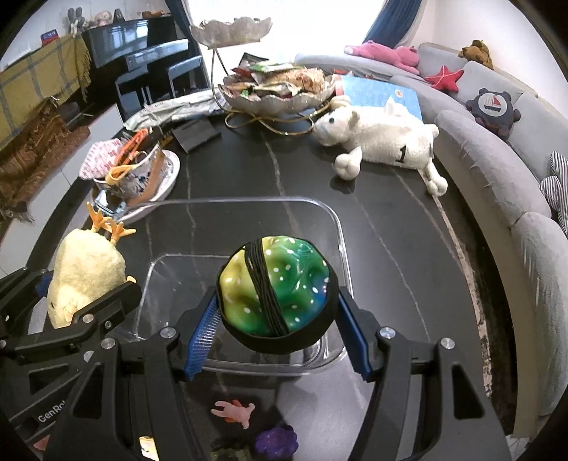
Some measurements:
The table at 248,170 — depth in cm? Roughly is fine. Approx. 38 centimeters.
Checking: how far is the white plush sheep at 383,138 from the table at 248,170 in cm? Roughly is fine. Approx. 26 centimeters.
depth check: the small pink toy at 236,411 beyond the green-and-yellow squishy ball at 277,287? Yes or no? Yes.
If you measured straight from the surface at 120,309 to the green-and-yellow squishy ball at 277,287 with a ruler, what would you get in cm? Roughly is fine. Approx. 9 centimeters.
Depth difference? the white plush sheep at 383,138 vs. the surface at 228,339. Measure in cm. Roughly is fine. Approx. 14 centimeters.
